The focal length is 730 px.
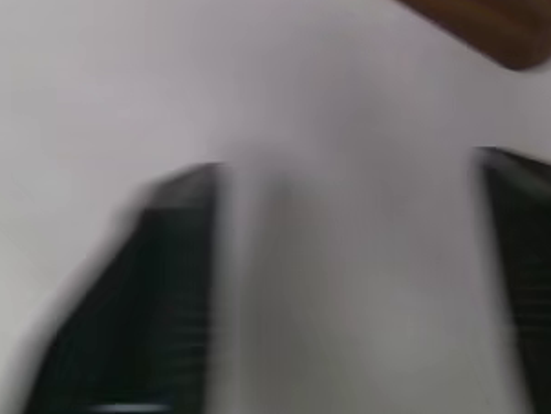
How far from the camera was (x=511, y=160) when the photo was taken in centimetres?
10.1

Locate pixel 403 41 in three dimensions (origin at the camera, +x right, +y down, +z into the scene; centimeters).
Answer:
(2.6, -3.4, 14.7)

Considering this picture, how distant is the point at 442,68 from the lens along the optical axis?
14.5cm

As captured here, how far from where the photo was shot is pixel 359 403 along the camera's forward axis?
100mm

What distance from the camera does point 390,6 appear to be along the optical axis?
15.0 centimetres

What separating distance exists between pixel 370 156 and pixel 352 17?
3.4cm

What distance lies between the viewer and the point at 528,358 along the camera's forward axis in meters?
0.084

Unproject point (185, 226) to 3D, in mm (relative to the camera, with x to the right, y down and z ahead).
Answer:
(-10, 2, 81)

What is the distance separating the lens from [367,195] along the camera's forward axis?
0.128 metres

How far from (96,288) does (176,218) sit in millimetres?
12

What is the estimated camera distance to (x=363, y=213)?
125 mm

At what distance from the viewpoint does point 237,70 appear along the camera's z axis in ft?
0.462

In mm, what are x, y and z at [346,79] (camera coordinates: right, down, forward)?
(14, -25, 142)

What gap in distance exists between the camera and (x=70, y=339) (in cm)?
7.1
